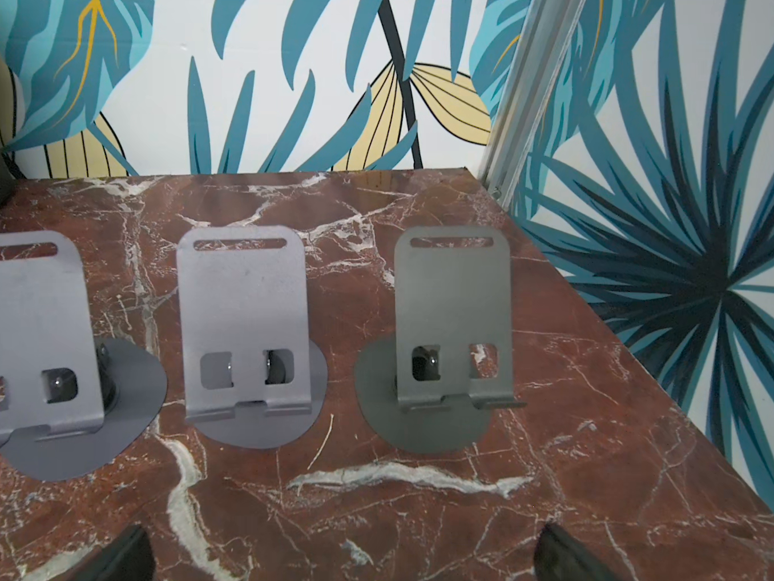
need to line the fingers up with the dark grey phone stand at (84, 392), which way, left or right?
left

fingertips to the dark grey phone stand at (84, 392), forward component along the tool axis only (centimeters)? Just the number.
7.5

